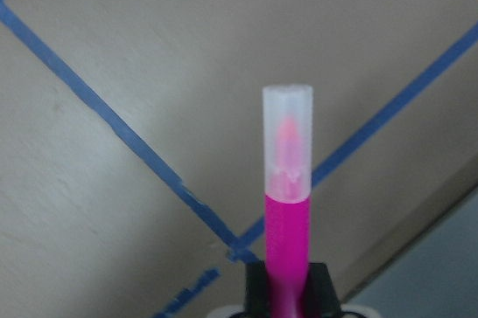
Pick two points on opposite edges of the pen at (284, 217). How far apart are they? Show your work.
True size ≈ 1.5 cm
Endpoints: (265, 217), (308, 217)
Size in pixels = 308 - 265 = 43 px
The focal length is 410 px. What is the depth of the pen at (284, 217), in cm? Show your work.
Depth = focal length × true size / size in pixels = 410 × 1.5 / 43 = 14.3 cm
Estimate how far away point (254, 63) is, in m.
0.273
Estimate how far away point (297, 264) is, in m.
0.141
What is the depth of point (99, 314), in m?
0.290
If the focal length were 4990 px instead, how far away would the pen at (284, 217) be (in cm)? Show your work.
Depth = focal length × true size / size in pixels = 4990 × 1.5 / 43 = 174.1 cm
